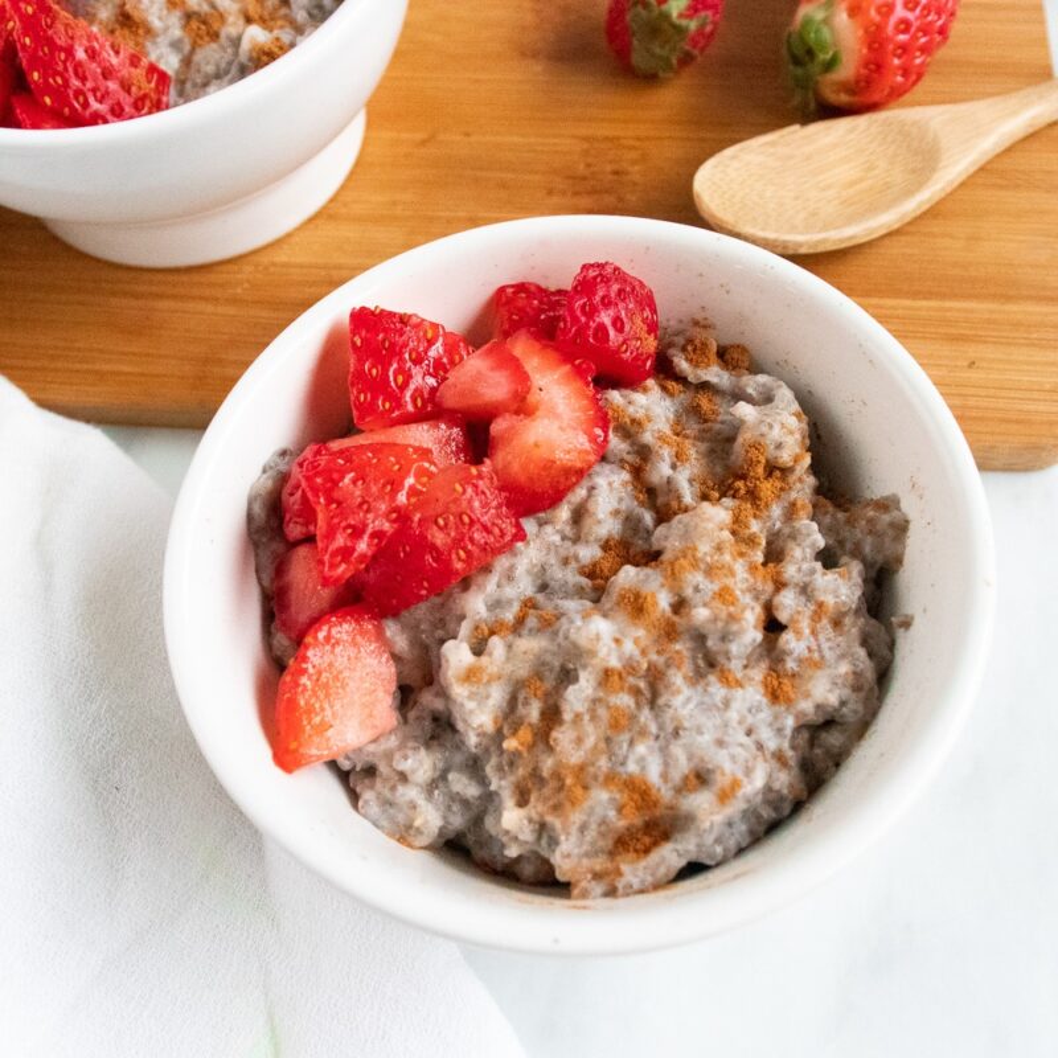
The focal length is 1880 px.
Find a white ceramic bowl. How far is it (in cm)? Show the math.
Pixel: (853, 448)
Edges: (172, 653), (979, 501)
Apparent span = √((979 - 172)² + (653 - 501)²) = 821 px
Real span ≈ 13.3 cm
Depth = focal length × real span / apparent span = 1880 × 13.3 / 821 = 30.5 cm
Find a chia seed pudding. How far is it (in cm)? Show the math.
Pixel: (636, 648)
Edges: (409, 844), (895, 500)
Apparent span = √((895 - 409)² + (844 - 500)²) = 595 px
Real span ≈ 9.5 cm
Depth = focal length × real span / apparent span = 1880 × 9.5 / 595 = 30.0 cm
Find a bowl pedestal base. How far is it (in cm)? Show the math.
Pixel: (224, 218)
Edges: (91, 255), (359, 152)
Apparent span = √((359 - 91)² + (255 - 152)²) = 287 px
Real span ≈ 6.0 cm
Depth = focal length × real span / apparent span = 1880 × 6.0 / 287 = 39.3 cm
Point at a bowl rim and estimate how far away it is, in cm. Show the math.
Pixel: (639, 909)
Edges: (169, 591), (963, 717)
Apparent span = √((963 - 169)² + (717 - 591)²) = 804 px
Real span ≈ 12.1 cm
Depth = focal length × real span / apparent span = 1880 × 12.1 / 804 = 28.3 cm
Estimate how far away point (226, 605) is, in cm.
30.9
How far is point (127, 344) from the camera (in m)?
0.393
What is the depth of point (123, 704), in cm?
34.9
